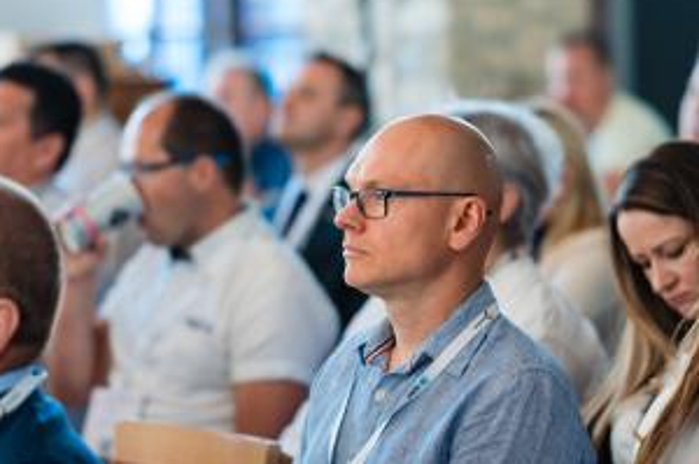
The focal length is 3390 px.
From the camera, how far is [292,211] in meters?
10.1

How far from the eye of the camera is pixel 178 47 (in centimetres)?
1685

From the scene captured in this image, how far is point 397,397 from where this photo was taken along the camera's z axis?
4642 mm

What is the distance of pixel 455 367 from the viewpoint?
4575 mm

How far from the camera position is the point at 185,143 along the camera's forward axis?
7578 mm

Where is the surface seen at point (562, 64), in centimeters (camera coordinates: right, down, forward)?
(83, -65, 1321)

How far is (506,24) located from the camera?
1523 cm

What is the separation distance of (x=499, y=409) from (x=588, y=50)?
8.77 metres

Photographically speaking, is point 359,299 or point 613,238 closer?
point 613,238

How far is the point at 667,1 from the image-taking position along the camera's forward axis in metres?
16.6

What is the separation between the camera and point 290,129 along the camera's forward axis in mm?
10581

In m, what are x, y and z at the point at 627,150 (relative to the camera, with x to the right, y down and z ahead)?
(1.07, -0.31, 12.99)

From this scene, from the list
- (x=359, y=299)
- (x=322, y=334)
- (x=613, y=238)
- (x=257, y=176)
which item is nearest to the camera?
(x=613, y=238)

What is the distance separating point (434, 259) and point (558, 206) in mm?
2677

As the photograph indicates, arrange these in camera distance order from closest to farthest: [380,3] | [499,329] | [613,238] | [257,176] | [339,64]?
1. [499,329]
2. [613,238]
3. [339,64]
4. [257,176]
5. [380,3]

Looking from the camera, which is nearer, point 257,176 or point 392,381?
point 392,381

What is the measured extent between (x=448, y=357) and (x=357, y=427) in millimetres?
184

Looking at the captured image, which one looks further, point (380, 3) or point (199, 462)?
point (380, 3)

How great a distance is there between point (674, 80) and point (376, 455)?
12.2 meters

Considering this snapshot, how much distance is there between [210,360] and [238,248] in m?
0.28

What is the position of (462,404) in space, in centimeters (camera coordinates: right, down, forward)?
(15, 23, 447)

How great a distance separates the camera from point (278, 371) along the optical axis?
6.89 m

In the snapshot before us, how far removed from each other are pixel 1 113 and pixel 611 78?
504cm
